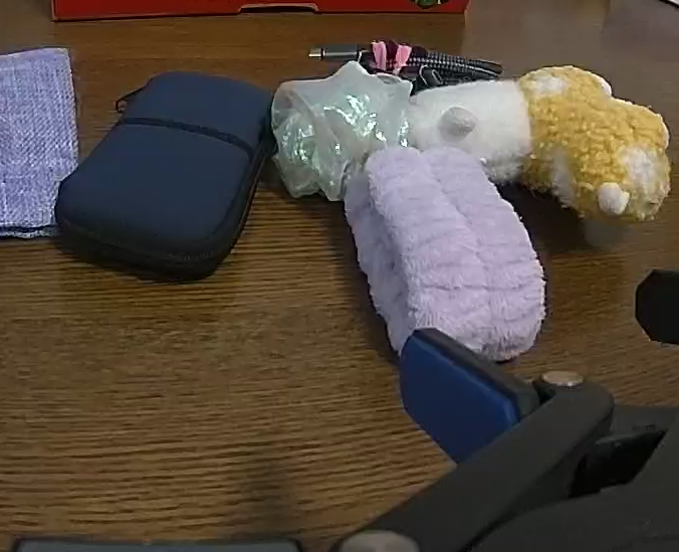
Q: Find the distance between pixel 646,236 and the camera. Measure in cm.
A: It's about 36.4 cm away.
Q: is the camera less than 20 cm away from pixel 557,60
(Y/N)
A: N
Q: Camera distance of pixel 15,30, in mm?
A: Maybe 448 mm.
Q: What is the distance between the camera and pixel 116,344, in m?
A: Roughly 0.256 m.
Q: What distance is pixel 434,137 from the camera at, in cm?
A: Approximately 33.6 cm.
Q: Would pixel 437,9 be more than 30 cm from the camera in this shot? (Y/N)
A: Y
